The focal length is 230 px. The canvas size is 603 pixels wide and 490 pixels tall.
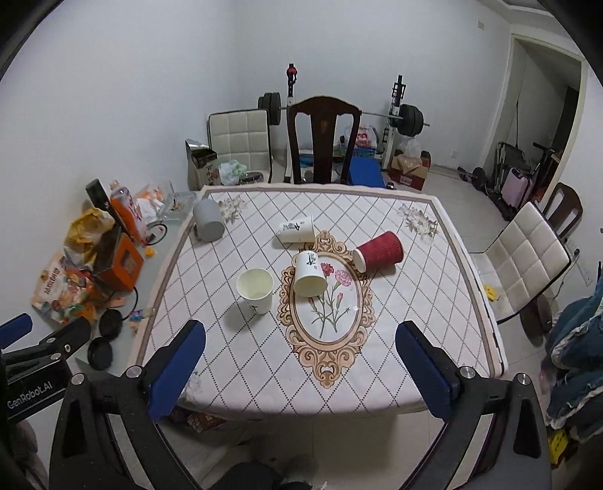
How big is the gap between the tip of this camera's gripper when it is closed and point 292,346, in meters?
0.35

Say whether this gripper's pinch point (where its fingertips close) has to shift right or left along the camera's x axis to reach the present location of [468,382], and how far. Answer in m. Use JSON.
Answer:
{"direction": "right", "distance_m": 0.063}

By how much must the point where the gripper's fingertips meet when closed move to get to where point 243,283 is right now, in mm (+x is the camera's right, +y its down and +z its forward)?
(-114, 17, 325)

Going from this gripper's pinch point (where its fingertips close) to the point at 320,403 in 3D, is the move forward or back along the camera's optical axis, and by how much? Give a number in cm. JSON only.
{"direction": "forward", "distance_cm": 24.2}

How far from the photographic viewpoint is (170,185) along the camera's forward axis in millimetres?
750

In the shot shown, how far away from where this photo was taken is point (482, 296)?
1.659 feet

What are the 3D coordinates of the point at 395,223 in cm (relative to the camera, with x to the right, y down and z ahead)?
(30.5, -10.4, 68.9)

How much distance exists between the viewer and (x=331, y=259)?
1.951 ft

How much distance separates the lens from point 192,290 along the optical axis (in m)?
0.53

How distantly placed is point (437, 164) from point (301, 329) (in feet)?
9.61

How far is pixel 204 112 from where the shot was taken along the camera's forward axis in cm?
118.9

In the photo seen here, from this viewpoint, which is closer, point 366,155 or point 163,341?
point 163,341

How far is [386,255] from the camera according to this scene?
0.53m

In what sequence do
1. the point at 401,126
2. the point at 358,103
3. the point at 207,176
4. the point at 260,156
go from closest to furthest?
the point at 207,176 < the point at 260,156 < the point at 401,126 < the point at 358,103

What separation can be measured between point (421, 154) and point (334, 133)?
4.892 feet

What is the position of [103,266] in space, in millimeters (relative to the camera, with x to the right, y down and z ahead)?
(-474, 25, 414)

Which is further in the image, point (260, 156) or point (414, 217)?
point (260, 156)

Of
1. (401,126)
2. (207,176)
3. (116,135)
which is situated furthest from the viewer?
(401,126)

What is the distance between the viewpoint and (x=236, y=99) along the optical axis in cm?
173.1

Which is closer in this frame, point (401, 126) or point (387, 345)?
point (387, 345)

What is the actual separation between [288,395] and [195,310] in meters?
0.28

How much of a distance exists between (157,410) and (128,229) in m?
0.72

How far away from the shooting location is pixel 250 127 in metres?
1.29

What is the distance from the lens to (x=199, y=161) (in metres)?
1.07

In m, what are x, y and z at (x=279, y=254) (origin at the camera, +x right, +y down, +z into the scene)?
(-0.051, -0.003, 0.605)

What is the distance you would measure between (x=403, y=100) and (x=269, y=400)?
2682 mm

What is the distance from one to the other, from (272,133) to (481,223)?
2.38 meters
